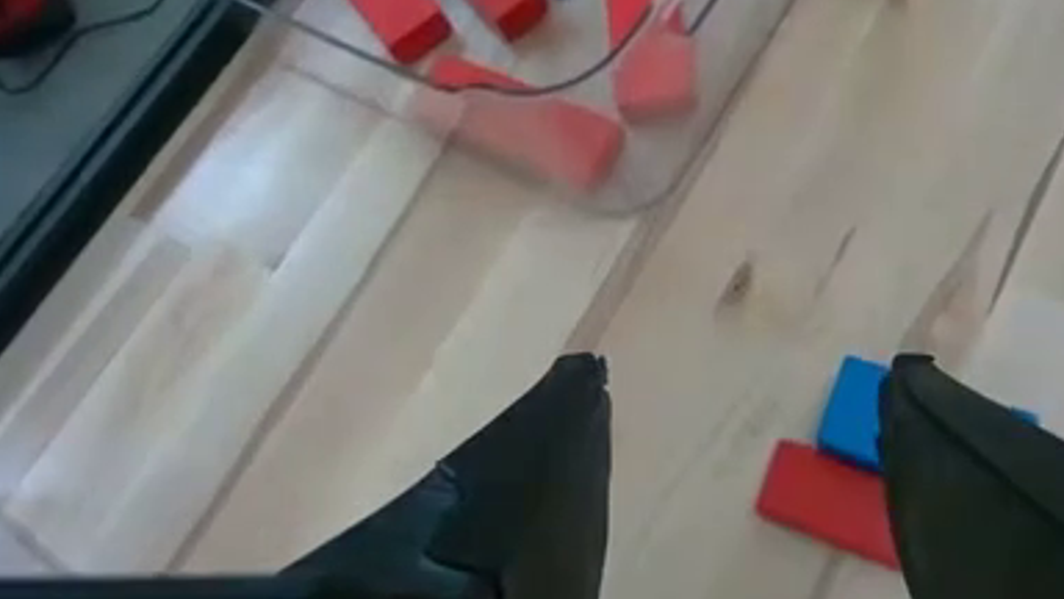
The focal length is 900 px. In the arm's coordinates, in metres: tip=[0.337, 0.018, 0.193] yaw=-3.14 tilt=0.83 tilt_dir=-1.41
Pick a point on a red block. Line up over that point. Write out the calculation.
Red block: pixel (832, 500)
Going straight down, the gripper lands at: (805, 575)
Error right in the picture ≈ 0.010 m
Error up in the picture ≈ 0.020 m
Picture right, in the arm's axes = (cos(yaw), sin(yaw)) = (cos(-3.14), sin(-3.14)) = (-1.000, -0.002)
Picture up, in the arm's axes = (-sin(yaw), cos(yaw)) = (0.002, -1.000)
Move = error right · picture right + error up · picture up = 0.010 · (-1.000, -0.002) + 0.020 · (0.002, -1.000) = (-0.010, -0.020) m
Goal = tip + move = (0.337, 0.018) + (-0.010, -0.020) = (0.327, -0.002) m
Distance to move = √((-0.010)² + (-0.020)²) = 0.022 m
Lined up to begin with (within 0.02 m)? 0.022 ≥ 0.02, so no
